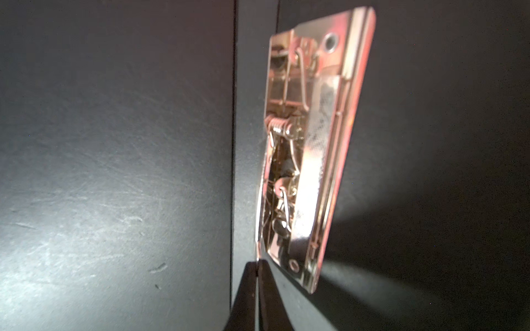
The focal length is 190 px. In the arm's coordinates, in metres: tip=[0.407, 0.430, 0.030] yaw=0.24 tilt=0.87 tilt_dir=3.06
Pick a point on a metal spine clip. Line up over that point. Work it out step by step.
Metal spine clip: at (313, 143)
Going straight down, the gripper lands at: (268, 260)
Error right in the image ≈ 0.022 m
Error up in the image ≈ 0.061 m
Image right, in the arm's axes = (cos(yaw), sin(yaw)) = (cos(0.24), sin(0.24)) = (0.971, 0.238)
Image up, in the arm's axes = (-sin(yaw), cos(yaw)) = (-0.238, 0.971)
Move = error right × image right + error up × image up = 0.022 × (0.971, 0.238) + 0.061 × (-0.238, 0.971) = (0.007, 0.064) m
Target = tip + move = (0.407, 0.430) + (0.007, 0.064) = (0.414, 0.494) m
Distance to move = √(0.007² + 0.064²) = 0.064 m
Lined up before the move (within 0.02 m)? 0.064 ≥ 0.02, so no
